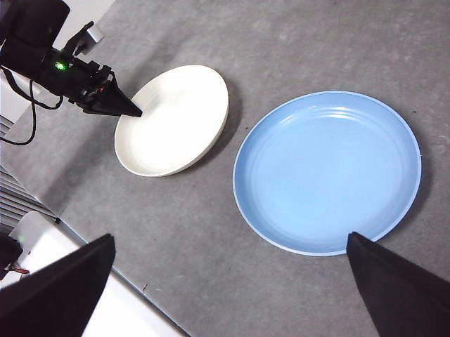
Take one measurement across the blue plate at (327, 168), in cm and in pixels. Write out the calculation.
Physical size ≈ 19.5 cm
Opposite edges: (239, 207), (414, 138)
Size in the image = √((414 − 239)² + (207 − 138)²) = 188 px
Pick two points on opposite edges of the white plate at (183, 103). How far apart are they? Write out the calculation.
Physical size ≈ 19.4 cm
Opposite edges: (126, 168), (219, 75)
Size in the image = √((219 − 126)² + (168 − 75)²) = 132 px
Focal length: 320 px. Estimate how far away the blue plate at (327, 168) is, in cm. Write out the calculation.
Distance = focal length × physical size ÷ size in the image = 320 × 19.5 ÷ 188 = 33.2 cm
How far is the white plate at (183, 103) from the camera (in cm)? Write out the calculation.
Distance = focal length × physical size ÷ size in the image = 320 × 19.4 ÷ 132 = 47.0 cm
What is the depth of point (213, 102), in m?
0.471
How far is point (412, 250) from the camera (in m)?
0.300
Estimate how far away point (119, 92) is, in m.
0.484
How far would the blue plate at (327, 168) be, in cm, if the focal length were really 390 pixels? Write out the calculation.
Distance = focal length × physical size ÷ size in the image = 390 × 19.5 ÷ 188 = 40.5 cm
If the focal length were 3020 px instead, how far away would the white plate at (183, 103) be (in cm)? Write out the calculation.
Distance = focal length × physical size ÷ size in the image = 3020 × 19.4 ÷ 132 = 443.8 cm
